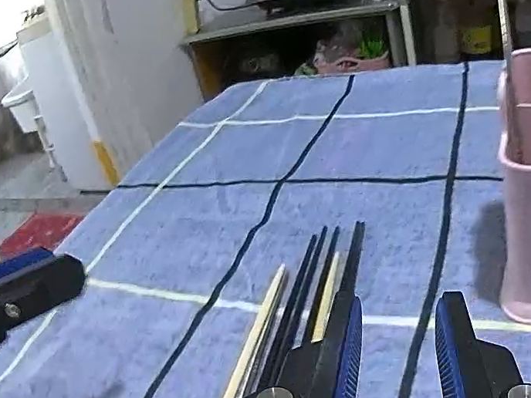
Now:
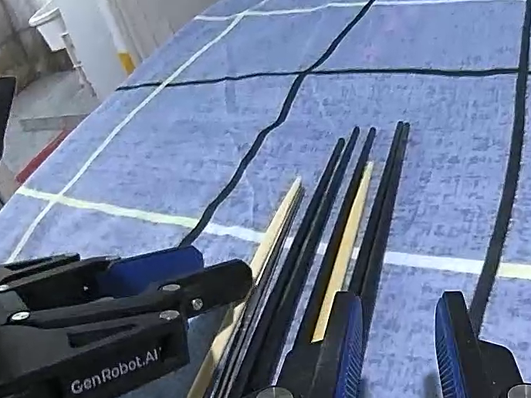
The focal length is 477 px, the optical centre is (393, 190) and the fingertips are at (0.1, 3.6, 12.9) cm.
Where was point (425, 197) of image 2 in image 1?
[377, 276]
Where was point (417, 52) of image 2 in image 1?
[369, 163]
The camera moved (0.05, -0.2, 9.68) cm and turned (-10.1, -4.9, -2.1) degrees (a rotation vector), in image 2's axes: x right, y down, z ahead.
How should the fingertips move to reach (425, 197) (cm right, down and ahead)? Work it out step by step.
Same point in image 1: (377, 276)
Lens distortion: small
Corrected for the turn = (377, 276) rotated by (10.1, 4.9, 2.1) degrees = (416, 191)
Shift in x = 416 - 425 = -9 px, too small to triangulate
Depth: about 24.0 cm
Right of the camera = (x - centre x) * depth / focal length = (425 - 393) * 24.0 / 477 = 1.6 cm
Down from the camera = (y - centre y) * depth / focal length = (197 - 190) * 24.0 / 477 = 0.4 cm
Offset = (right, down, depth) - fingertips = (1.6, 0.4, 24.0) - (0.1, 3.6, 12.9) = (1.5, -3.2, 11.1) cm
Between the fingers? no
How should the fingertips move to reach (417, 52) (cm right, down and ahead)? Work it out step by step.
Same point in image 1: (369, 163)
Lens distortion: too large to triangulate
Depth: about 35.7 cm
Right of the camera: about 1.8 cm
Down from the camera: about -10.6 cm
Offset = (right, down, depth) - fingertips = (1.8, -10.6, 35.7) - (0.1, 3.6, 12.9) = (1.7, -14.2, 22.8) cm
Between the fingers? no
